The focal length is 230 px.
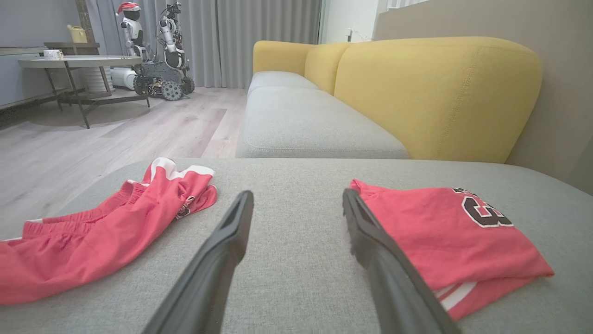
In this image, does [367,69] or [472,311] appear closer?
[472,311]

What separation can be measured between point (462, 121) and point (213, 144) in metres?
1.322

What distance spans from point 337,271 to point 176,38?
2.972 m

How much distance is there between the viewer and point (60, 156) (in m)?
1.192

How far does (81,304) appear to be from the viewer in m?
0.200

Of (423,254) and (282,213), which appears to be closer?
(423,254)

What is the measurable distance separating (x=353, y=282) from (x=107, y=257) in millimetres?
251

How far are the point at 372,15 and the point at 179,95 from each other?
205.3cm

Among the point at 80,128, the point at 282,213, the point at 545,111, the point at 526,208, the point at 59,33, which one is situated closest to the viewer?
the point at 282,213

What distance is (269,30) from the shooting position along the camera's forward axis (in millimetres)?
3180

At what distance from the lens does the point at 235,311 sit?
8.17 inches

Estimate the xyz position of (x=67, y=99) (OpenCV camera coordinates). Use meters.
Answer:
(-1.999, -0.679, 1.889)

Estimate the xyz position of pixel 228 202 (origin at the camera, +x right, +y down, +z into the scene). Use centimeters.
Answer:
(-10.2, 3.7, 33.9)

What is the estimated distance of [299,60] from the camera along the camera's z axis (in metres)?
2.609

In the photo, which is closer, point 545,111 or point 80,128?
point 545,111

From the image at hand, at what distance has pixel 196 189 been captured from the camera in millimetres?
324

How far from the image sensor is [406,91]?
82.4 cm

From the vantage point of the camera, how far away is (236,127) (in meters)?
1.837

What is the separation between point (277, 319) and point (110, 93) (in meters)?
3.266

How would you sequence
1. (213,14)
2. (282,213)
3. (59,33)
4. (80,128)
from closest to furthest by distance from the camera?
(282,213) < (80,128) < (59,33) < (213,14)

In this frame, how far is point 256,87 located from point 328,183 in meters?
1.388

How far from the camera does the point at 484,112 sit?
64.0cm

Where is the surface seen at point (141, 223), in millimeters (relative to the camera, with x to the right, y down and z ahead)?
(-179, 53, 257)
